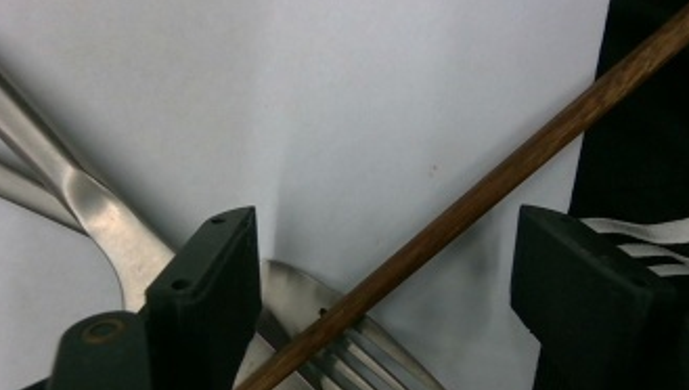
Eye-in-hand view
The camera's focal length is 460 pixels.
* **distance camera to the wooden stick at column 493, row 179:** 108 mm
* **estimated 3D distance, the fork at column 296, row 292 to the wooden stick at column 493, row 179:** 57 mm
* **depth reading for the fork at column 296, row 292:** 118 mm
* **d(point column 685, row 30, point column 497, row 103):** 45 mm
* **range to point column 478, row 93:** 113 mm
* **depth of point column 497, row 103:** 113 mm
